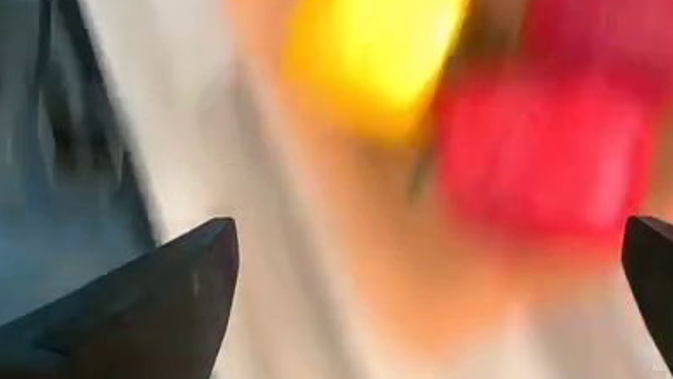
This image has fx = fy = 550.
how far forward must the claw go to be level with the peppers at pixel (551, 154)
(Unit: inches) Around 3.1 in.
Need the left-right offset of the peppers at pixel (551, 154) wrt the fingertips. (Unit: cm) Right by 4.4 cm.
